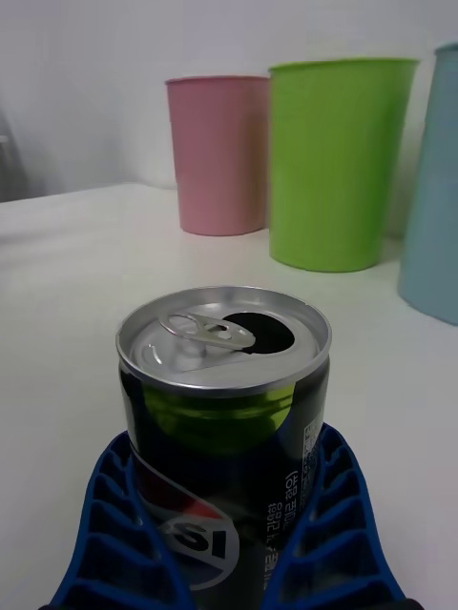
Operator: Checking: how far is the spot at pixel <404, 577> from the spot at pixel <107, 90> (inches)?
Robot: The distance is about 46.0 in.
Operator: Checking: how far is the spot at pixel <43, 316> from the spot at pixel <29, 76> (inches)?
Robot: The distance is about 54.6 in.
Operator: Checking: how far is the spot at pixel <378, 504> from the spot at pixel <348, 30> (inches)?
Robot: The distance is about 23.5 in.
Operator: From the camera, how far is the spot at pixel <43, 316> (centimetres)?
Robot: 37.7 cm or so.
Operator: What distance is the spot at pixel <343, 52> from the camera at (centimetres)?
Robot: Roughly 53.3 cm.
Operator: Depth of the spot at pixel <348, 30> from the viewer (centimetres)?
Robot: 51.8 cm from the camera.
